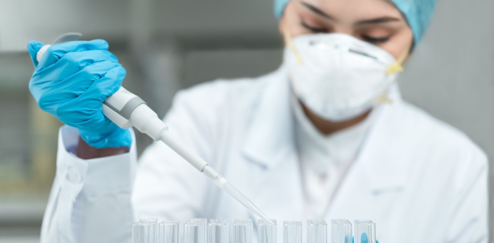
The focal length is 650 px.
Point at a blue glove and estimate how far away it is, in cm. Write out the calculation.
Location: (79, 88)
Endpoints: (34, 40), (117, 146)
Apparent span = √((117 − 34)² + (146 − 40)²) = 135 px
True span ≈ 12.5 cm
Distance = focal length × true span ÷ apparent span = 650 × 12.5 ÷ 135 = 60.2 cm
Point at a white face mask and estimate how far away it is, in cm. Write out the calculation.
Location: (338, 73)
Endpoints: (284, 64), (393, 81)
Apparent span = √((393 − 284)² + (81 − 64)²) = 110 px
True span ≈ 13.6 cm
Distance = focal length × true span ÷ apparent span = 650 × 13.6 ÷ 110 = 80.4 cm
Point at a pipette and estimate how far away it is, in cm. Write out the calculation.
Location: (156, 129)
Endpoints: (48, 44), (271, 222)
Apparent span = √((271 − 48)² + (222 − 44)²) = 285 px
True span ≈ 25.8 cm
Distance = focal length × true span ÷ apparent span = 650 × 25.8 ÷ 285 = 58.8 cm
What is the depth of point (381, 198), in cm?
84.0
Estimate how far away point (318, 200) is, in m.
0.850
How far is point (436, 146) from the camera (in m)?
0.907
